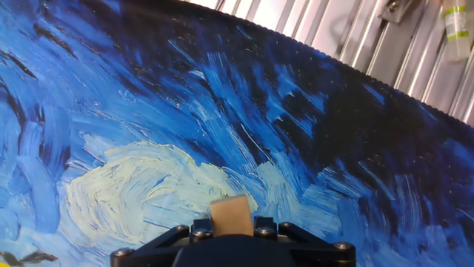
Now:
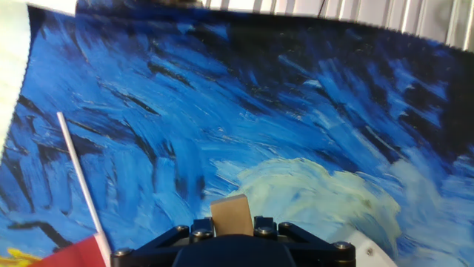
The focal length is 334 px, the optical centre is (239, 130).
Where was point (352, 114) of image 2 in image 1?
[229, 111]
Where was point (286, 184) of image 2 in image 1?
[153, 168]
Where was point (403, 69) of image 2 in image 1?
[287, 75]
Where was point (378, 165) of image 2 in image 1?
[244, 164]
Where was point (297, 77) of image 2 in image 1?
[183, 65]
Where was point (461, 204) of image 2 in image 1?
[319, 214]
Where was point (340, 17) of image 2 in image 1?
[235, 15]
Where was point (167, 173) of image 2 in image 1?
[33, 137]
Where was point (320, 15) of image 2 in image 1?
[217, 10]
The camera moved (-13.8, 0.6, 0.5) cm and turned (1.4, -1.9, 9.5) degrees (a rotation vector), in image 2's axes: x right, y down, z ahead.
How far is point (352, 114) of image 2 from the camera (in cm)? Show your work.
Same point in image 1: (229, 111)
Lens distortion: small
Without the rotation = (229, 111) rotated by (-1.4, 1.9, -9.5) degrees = (238, 120)
Shift in x = 238 - 352 = -114 px
Pixels from centre = 238 - 239 = -1 px
Depth = (focal length * move right - pixels from centre * move ahead) / shift = (334 * (-13.8) - (-1) * 0.5) / (-114) = (-4609.2 - (-0.5)) / (-114) = -4608.7 / (-114) = 40.4 cm
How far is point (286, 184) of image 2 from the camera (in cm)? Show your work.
Same point in image 1: (153, 168)
Lens distortion: small
Without the rotation = (153, 168) rotated by (-1.4, 1.9, -9.5) degrees = (172, 189)
Shift in x = 172 - 286 = -114 px
Pixels from centre = 172 - 239 = -67 px
Depth = (focal length * move right - pixels from centre * move ahead) / shift = (334 * (-13.8) - (-67) * 0.5) / (-114) = (-4609.2 - (-33.5)) / (-114) = -4575.7 / (-114) = 40.1 cm
